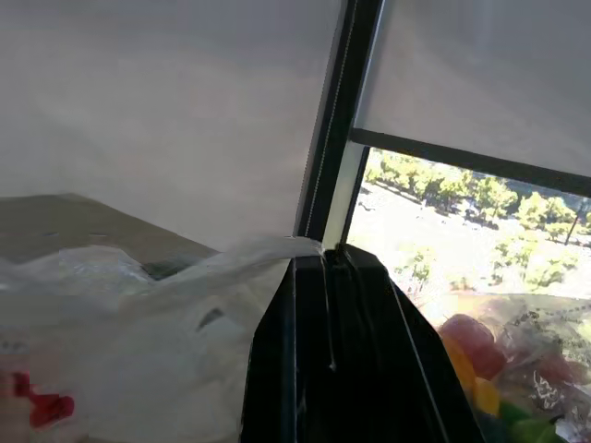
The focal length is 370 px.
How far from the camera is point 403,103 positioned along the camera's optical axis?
73.5 cm

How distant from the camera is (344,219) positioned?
0.891 meters

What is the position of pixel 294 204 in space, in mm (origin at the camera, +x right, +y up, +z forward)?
(9, 40, 878)

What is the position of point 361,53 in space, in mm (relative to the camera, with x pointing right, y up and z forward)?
(143, 338, 731)

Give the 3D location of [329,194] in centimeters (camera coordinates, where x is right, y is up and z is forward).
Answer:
(8.5, 6.0, 80.6)

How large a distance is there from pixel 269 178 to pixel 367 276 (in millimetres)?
792

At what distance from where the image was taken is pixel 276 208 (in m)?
0.880

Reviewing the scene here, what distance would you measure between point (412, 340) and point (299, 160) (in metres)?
0.798

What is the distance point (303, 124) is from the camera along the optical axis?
825 mm

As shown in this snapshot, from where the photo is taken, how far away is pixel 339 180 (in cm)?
81.0

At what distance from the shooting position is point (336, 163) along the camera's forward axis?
2.607 ft

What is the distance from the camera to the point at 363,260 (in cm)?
8.4

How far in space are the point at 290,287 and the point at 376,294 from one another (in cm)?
1.7

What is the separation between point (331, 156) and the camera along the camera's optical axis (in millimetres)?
792

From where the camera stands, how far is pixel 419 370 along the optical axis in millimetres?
61

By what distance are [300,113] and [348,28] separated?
19.6 centimetres
